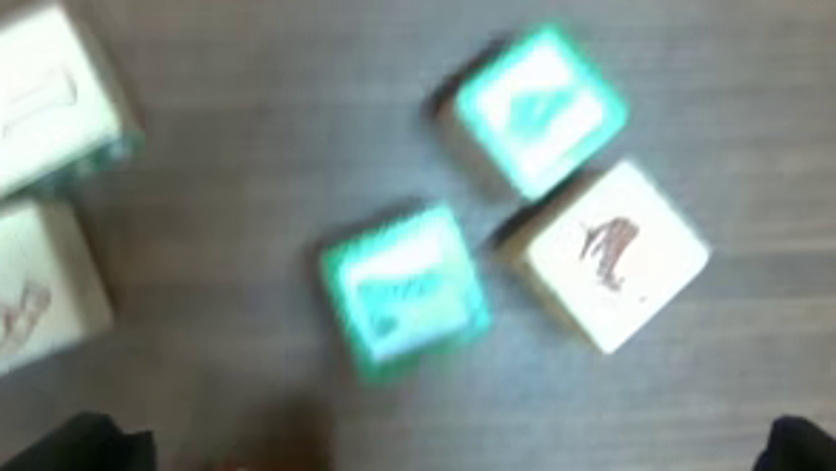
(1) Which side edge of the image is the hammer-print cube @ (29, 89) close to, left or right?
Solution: Left.
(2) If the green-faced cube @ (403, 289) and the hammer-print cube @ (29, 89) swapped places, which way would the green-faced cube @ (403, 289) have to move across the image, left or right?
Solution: Left.
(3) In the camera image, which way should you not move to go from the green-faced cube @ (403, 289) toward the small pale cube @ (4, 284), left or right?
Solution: Right.
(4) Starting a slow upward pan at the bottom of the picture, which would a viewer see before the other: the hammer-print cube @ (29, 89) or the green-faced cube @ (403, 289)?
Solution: The green-faced cube.
